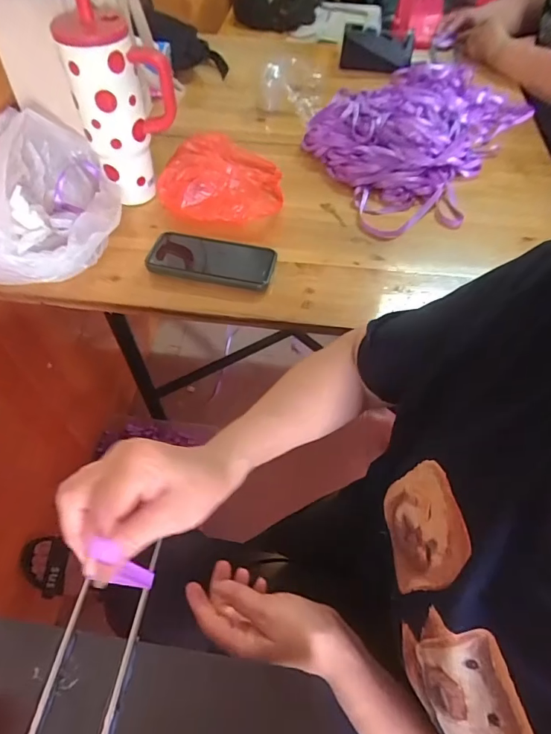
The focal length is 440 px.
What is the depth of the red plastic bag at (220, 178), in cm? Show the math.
Edge pixels: (158, 178), (281, 178)
Physical span across the view: about 18.5 cm
Span in pixels = 281 - 158 = 123 px
Distance = focal length * physical span / span in pixels = 440 * 18.5 / 123 = 66.2 cm
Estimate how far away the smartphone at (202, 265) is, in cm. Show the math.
Edge pixels: (150, 250), (272, 271)
Physical span across the view: about 16.4 cm
Span in pixels = sqrt((272 - 150)^2 + (271 - 250)^2) = 124 px
Distance = focal length * physical span / span in pixels = 440 * 16.4 / 124 = 58.2 cm
